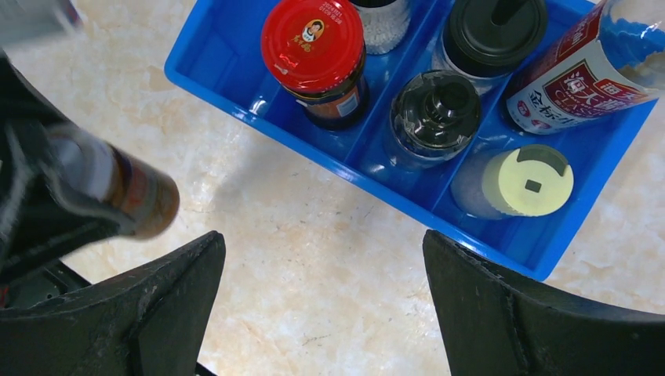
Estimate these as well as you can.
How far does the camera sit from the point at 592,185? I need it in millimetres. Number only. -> 240
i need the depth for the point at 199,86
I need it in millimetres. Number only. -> 282
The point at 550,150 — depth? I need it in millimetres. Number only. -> 219
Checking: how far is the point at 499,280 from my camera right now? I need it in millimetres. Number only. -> 89
